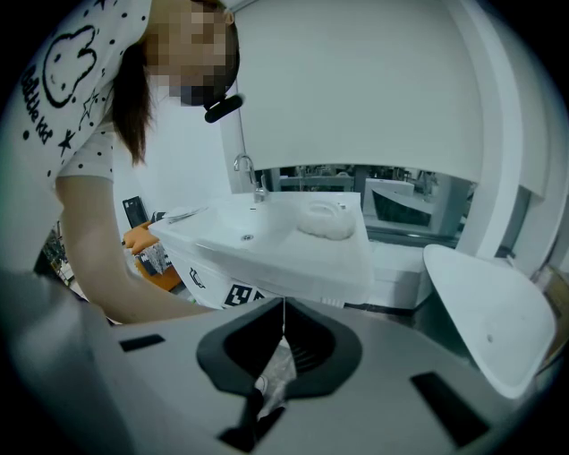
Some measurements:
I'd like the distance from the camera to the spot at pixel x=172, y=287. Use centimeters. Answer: 90.6 centimeters
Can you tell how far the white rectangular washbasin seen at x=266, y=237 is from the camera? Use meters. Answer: 0.531 meters
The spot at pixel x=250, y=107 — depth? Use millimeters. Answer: 713 millimeters
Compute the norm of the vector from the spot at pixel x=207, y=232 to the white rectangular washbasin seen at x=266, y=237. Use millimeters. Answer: 352 millimeters
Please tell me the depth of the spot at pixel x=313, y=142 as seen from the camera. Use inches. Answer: 26.8 inches
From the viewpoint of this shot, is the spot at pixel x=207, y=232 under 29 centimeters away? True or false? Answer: false
